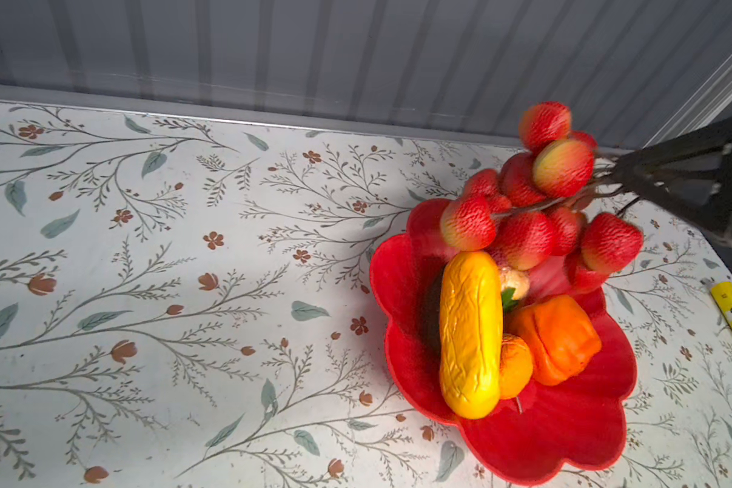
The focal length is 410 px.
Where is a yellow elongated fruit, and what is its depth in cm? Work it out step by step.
Location: (472, 291)
Edges: (439, 334), (502, 334)
Apparent size = 502 - 439 = 63 px
Actual size ≈ 4.6 cm
Depth = focal length * actual size / apparent size = 410 * 4.6 / 63 = 29.9 cm
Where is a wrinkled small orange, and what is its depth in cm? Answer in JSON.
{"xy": [517, 365], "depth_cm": 32.8}
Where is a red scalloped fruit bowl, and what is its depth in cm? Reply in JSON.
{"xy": [569, 428], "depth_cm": 34.9}
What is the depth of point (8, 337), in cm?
26.4
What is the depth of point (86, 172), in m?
0.342
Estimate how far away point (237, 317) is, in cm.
32.2
